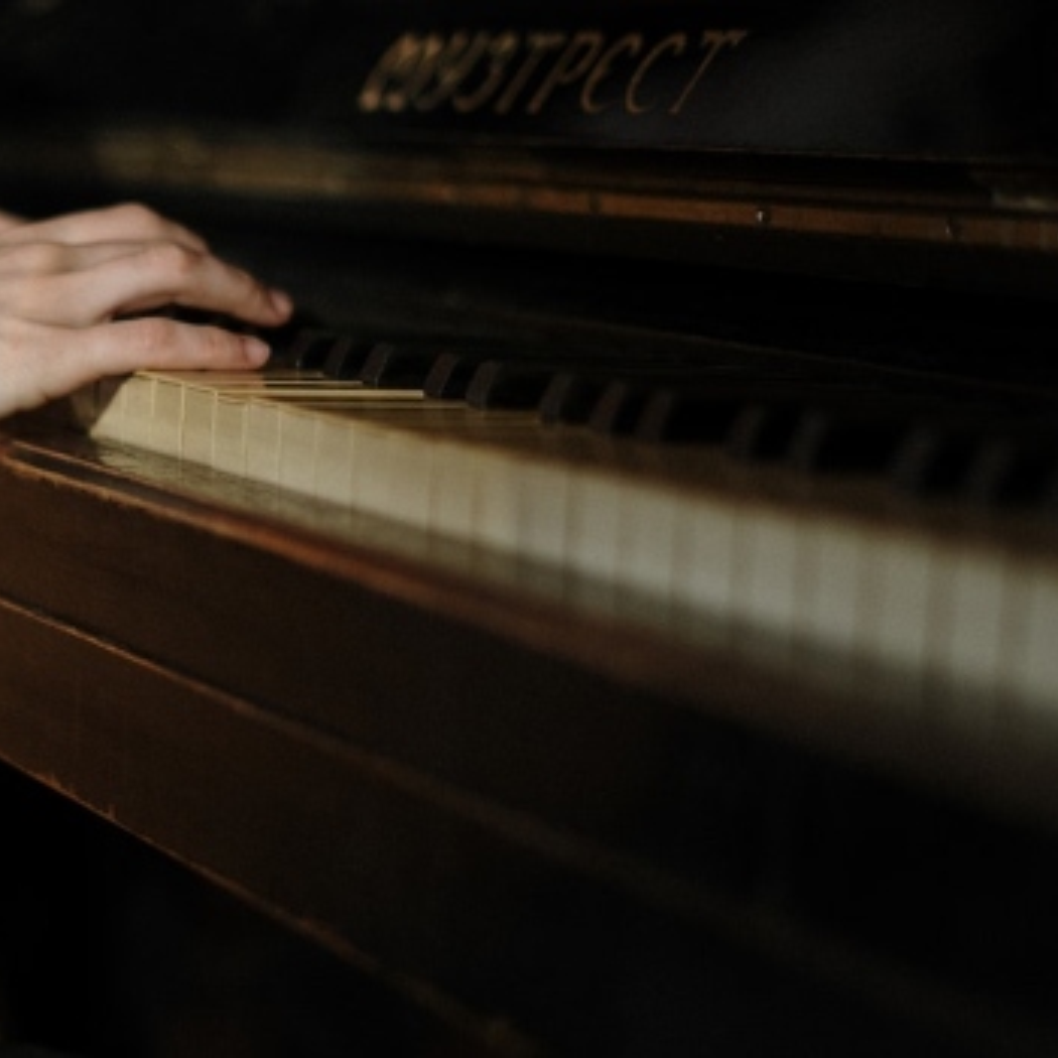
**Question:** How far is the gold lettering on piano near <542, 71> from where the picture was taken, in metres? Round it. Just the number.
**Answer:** 1.43

